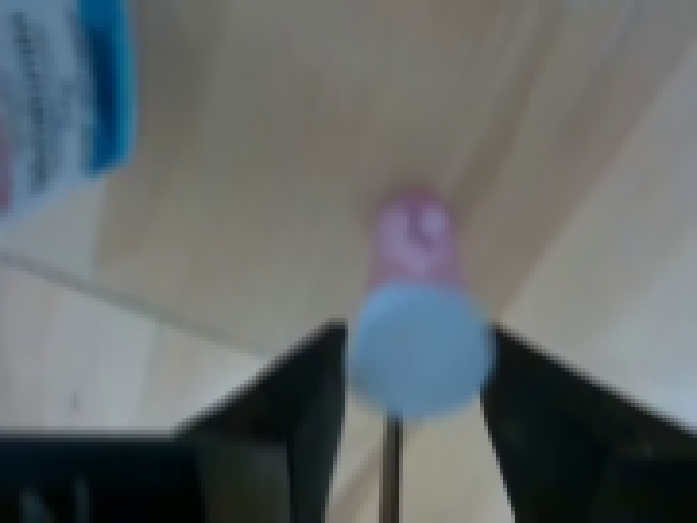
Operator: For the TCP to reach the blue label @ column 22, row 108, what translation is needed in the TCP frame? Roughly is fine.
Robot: 8 cm to the left, 5 cm up and 0 cm back to reach the blue label @ column 22, row 108.
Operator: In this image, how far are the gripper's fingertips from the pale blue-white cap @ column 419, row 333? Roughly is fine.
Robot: Looks like 2 cm.
